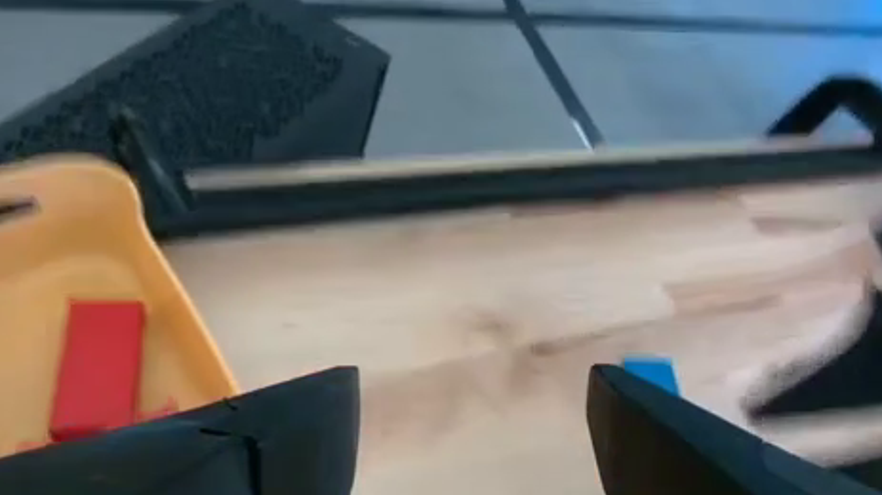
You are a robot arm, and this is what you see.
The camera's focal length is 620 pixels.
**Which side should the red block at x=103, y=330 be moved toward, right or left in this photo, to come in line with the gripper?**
right

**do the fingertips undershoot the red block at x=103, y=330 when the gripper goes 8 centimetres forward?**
Yes

